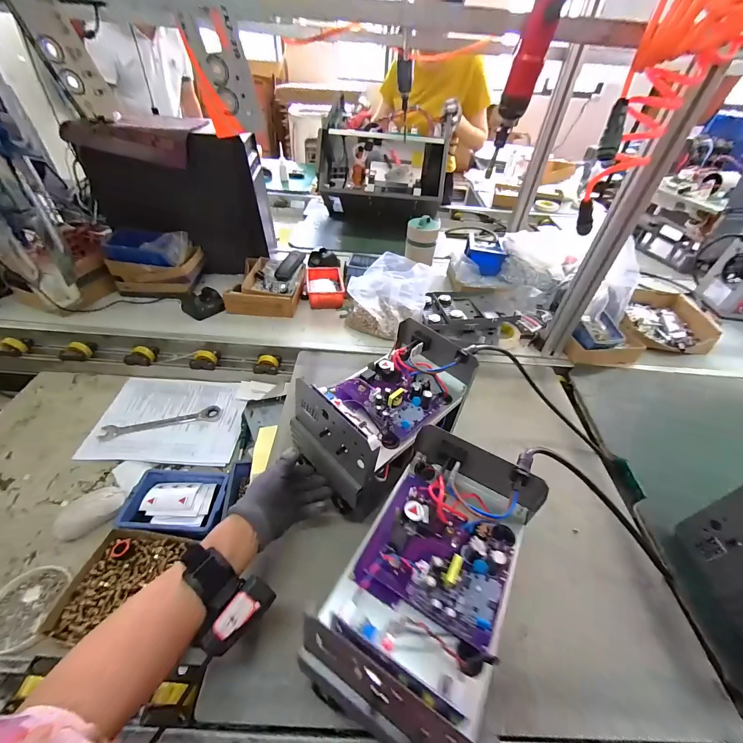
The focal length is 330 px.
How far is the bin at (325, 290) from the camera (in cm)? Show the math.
Edges: (325, 267), (325, 309)
Physical span across the line of sight ~ 11.8 cm
Apparent span = 309 - 267 = 42 px
Distance = focal length * physical span / apparent span = 330 * 11.8 / 42 = 92.7 cm
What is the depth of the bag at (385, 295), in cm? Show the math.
Edges: (399, 255), (373, 336)
Physical span across the line of sight ~ 19.8 cm
Apparent span = sqrt((399 - 373)**2 + (336 - 255)**2) = 85 px
Distance = focal length * physical span / apparent span = 330 * 19.8 / 85 = 76.9 cm
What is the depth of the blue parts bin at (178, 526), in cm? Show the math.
Edges: (125, 500), (222, 513)
Physical span across the line of sight ~ 16.6 cm
Apparent span = sqrt((222 - 125)**2 + (513 - 500)**2) = 98 px
Distance = focal length * physical span / apparent span = 330 * 16.6 / 98 = 55.9 cm
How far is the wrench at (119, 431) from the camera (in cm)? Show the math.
Edges: (98, 434), (221, 411)
Physical span across the line of sight ~ 26.0 cm
Apparent span = sqrt((221 - 98)**2 + (434 - 411)**2) = 125 px
Distance = focal length * physical span / apparent span = 330 * 26.0 / 125 = 68.6 cm
